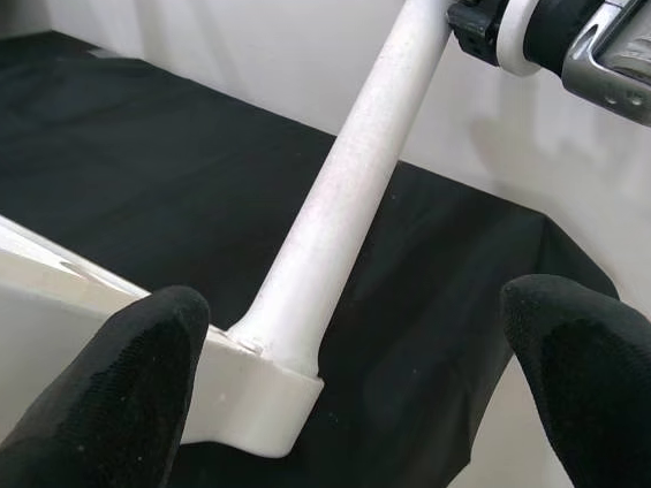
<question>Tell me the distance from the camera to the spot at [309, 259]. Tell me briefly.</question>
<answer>About 26.3 centimetres.</answer>
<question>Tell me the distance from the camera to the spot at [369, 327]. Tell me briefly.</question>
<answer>About 33.2 centimetres.</answer>
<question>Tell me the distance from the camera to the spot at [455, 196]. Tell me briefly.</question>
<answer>About 45.0 centimetres.</answer>
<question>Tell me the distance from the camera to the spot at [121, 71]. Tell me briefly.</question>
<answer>About 73.0 centimetres.</answer>
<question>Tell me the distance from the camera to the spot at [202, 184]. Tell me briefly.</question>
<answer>About 48.3 centimetres.</answer>
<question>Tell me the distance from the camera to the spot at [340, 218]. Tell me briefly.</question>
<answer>About 27.1 centimetres.</answer>
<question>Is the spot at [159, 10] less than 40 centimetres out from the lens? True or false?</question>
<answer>False</answer>
